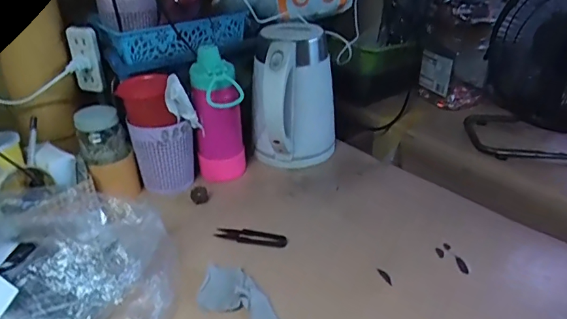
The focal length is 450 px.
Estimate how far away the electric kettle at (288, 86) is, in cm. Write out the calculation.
Opposite edges: (289, 22), (295, 168)
True span ≈ 24.4 cm
Span in pixels = sqrt((295 - 289)^2 + (168 - 22)^2) = 146 px
Depth = focal length * true span / span in pixels = 450 * 24.4 / 146 = 75.2 cm
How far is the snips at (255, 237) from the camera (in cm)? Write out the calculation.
Opposite edges: (217, 231), (287, 243)
True span ≈ 9.6 cm
Span in pixels = sqrt((287 - 217)^2 + (243 - 231)^2) = 71 px
Depth = focal length * true span / span in pixels = 450 * 9.6 / 71 = 60.8 cm
